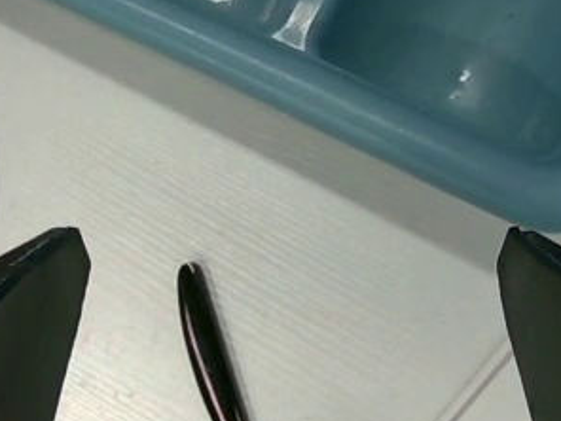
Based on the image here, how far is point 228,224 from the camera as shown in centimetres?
35.6

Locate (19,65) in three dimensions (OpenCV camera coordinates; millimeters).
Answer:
(-140, -78, 396)

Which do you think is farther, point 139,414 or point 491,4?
point 139,414

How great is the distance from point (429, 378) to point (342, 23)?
154 millimetres

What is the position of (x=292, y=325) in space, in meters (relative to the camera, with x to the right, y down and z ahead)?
(0.006, 0.051, 0.343)

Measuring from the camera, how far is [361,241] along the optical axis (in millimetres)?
338

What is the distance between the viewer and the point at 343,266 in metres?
0.339

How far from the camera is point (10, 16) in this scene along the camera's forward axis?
0.401 metres

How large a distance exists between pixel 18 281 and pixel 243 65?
158 mm

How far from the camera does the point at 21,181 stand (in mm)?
390

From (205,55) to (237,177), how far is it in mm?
100

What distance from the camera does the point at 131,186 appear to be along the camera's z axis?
37.2cm

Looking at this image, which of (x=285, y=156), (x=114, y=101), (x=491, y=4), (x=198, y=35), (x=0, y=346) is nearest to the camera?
(x=0, y=346)

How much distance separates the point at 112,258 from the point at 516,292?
26.4cm

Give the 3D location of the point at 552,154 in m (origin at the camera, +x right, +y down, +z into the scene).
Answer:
(0.087, -0.018, 0.237)

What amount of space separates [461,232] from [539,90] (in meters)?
0.069

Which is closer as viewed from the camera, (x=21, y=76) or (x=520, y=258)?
(x=520, y=258)

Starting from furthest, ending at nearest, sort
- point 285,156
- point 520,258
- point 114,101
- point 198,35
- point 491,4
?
point 114,101, point 285,156, point 491,4, point 198,35, point 520,258

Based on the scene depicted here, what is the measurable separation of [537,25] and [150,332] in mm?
223

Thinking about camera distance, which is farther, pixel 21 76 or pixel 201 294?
pixel 21 76

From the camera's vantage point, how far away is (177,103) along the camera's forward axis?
368mm

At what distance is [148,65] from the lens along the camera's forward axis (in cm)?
37.4

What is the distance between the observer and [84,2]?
0.282m
